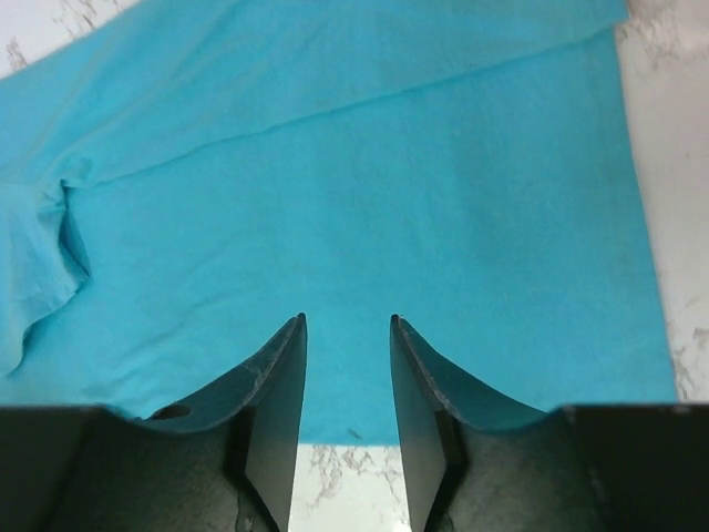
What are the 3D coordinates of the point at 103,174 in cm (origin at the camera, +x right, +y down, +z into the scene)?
(-18.7, -6.9, 32.2)

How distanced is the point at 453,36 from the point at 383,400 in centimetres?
21.6

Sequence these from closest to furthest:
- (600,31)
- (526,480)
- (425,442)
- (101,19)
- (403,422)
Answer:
(526,480) < (425,442) < (403,422) < (600,31) < (101,19)

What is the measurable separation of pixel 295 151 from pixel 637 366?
0.227m

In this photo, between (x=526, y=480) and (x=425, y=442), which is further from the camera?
(x=425, y=442)

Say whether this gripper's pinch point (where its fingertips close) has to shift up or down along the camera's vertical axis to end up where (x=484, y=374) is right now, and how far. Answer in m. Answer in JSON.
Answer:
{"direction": "down", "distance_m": 0.042}

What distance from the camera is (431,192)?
0.807ft

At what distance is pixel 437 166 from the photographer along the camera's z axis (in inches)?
9.56

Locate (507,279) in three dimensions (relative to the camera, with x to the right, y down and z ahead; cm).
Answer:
(8.6, 0.7, 23.9)

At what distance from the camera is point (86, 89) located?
31.6 cm

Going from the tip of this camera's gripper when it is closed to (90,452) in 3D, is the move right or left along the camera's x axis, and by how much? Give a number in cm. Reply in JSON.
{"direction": "left", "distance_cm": 1.9}

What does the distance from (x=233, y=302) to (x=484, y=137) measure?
0.194m

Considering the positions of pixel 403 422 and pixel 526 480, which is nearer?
pixel 526 480

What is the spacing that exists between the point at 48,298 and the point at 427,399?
0.384 m

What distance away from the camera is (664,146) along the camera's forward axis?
206mm

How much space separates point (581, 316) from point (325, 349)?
15.3 centimetres

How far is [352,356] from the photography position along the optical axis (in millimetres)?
279

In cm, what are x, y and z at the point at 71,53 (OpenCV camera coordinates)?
(-21.1, -16.0, 32.2)

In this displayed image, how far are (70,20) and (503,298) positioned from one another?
0.364 meters

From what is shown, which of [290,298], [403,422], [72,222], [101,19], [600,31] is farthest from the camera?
[72,222]

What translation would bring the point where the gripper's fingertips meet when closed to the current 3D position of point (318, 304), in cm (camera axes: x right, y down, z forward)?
(-2.0, 0.3, 13.2)

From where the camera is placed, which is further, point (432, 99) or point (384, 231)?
point (384, 231)

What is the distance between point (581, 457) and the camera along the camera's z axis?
0.033 meters

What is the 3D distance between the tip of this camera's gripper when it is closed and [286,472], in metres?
0.054

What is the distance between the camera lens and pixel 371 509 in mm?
292

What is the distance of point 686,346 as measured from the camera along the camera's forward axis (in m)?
0.215

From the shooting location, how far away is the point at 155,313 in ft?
1.081
